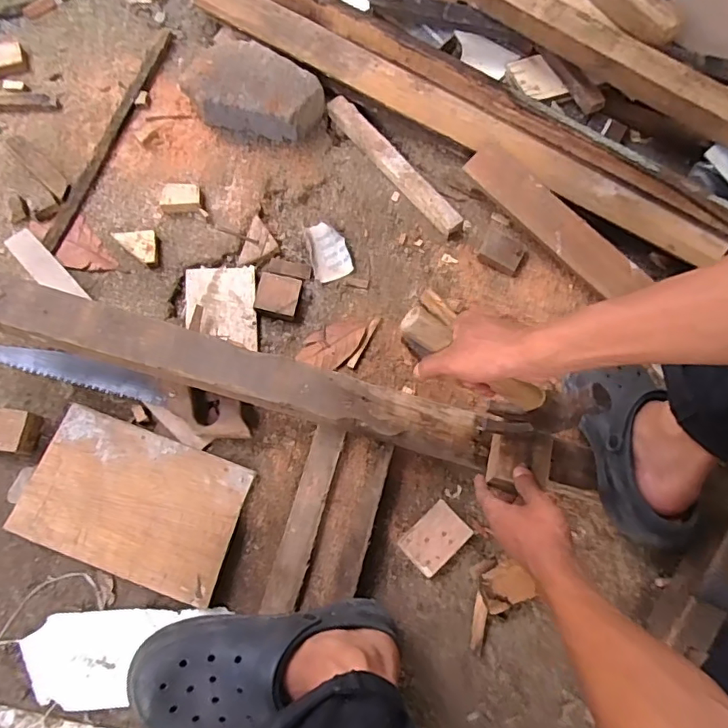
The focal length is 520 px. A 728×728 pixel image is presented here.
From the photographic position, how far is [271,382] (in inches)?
23.70

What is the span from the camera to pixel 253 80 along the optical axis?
2.593 ft

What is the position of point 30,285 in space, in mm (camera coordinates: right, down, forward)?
(-383, -90, 592)

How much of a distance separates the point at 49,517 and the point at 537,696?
0.626m

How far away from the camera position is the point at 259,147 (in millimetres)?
836

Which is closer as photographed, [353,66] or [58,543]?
[58,543]

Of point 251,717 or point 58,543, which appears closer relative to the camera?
point 251,717

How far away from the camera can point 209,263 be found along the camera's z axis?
777 millimetres

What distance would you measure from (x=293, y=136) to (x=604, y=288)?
52.8cm

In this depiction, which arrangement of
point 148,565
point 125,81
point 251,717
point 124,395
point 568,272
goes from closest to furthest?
1. point 251,717
2. point 148,565
3. point 124,395
4. point 568,272
5. point 125,81

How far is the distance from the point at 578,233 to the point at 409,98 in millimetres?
348

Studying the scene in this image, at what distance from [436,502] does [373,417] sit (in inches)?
6.01

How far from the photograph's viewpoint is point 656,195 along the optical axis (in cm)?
76.3

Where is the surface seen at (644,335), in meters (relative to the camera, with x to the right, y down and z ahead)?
(0.201, -0.021, 0.368)

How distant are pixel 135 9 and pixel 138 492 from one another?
0.865 meters

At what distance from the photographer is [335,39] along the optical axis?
876 millimetres

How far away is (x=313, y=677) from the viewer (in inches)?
18.27

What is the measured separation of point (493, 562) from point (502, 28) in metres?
0.833

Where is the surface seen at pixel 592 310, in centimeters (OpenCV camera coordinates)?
(17.0, -4.0, 38.4)

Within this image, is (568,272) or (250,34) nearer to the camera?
(568,272)

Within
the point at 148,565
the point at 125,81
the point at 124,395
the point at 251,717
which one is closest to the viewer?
the point at 251,717

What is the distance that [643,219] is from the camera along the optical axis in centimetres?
76.6

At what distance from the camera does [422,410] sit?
0.629 m
